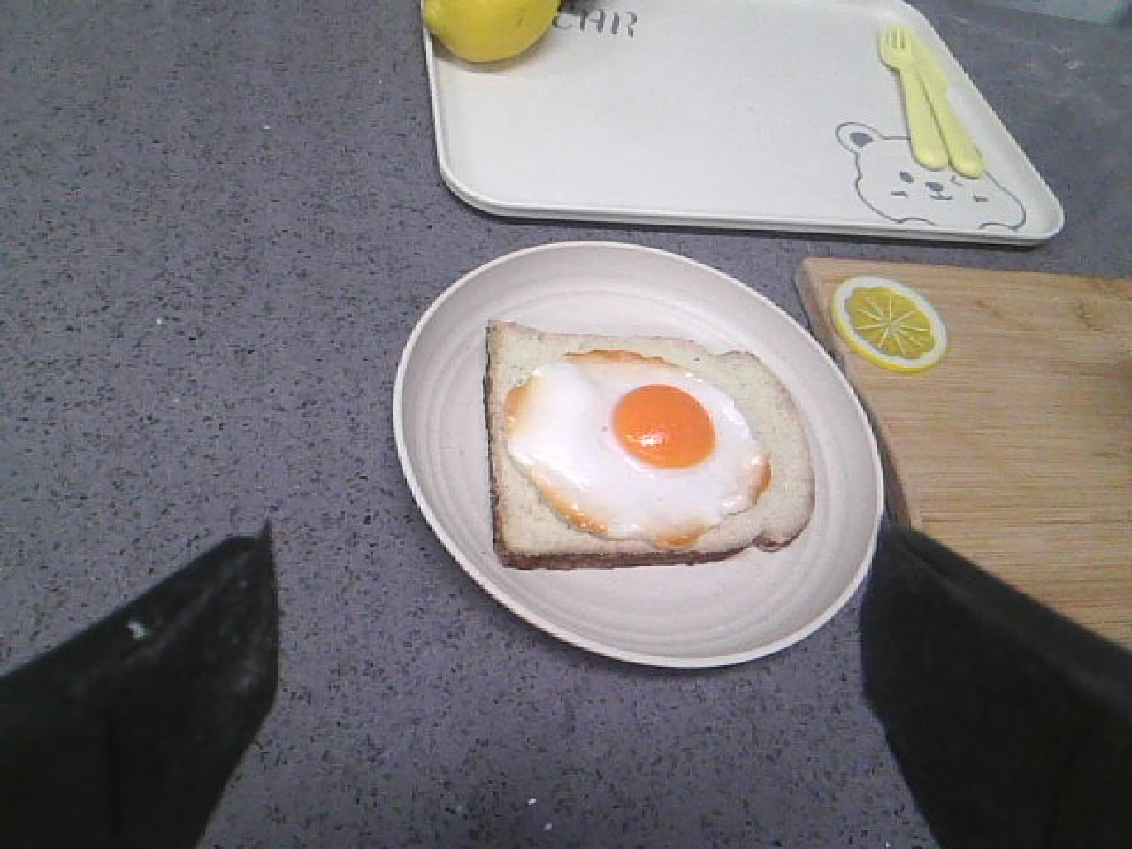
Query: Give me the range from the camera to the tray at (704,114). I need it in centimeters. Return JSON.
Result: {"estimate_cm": 52.8}
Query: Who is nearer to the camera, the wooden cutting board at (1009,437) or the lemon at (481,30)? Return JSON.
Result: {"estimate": "wooden cutting board"}
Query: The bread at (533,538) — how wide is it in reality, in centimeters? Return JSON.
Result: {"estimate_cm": 13.5}
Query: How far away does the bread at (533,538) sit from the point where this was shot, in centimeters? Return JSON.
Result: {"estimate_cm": 31.0}
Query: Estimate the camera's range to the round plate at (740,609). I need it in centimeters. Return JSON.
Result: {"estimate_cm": 32.6}
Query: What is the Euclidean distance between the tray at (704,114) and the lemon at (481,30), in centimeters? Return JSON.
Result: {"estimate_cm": 14.3}
